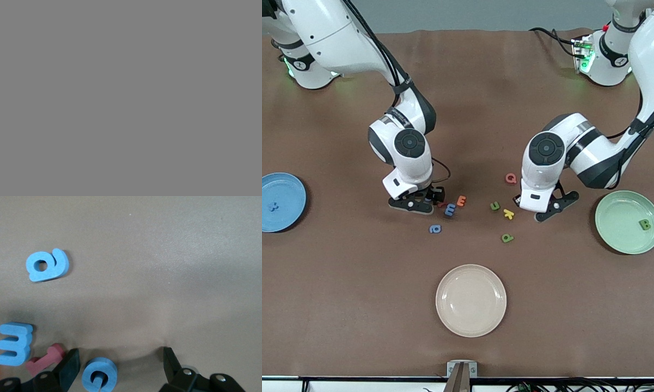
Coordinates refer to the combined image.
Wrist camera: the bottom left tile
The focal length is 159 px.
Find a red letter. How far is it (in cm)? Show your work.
Location: (45, 357)
Edge pixels: (29, 371), (62, 349)
Apparent size = sqrt((62 - 29)^2 + (371 - 349)^2) = 40 px
Real size: about 3.4 cm
Depth = focal length * real size / apparent size = 159 * 3.4 / 40 = 13.5 cm
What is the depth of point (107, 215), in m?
0.14
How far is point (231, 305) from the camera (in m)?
0.15
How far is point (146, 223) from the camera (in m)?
0.14
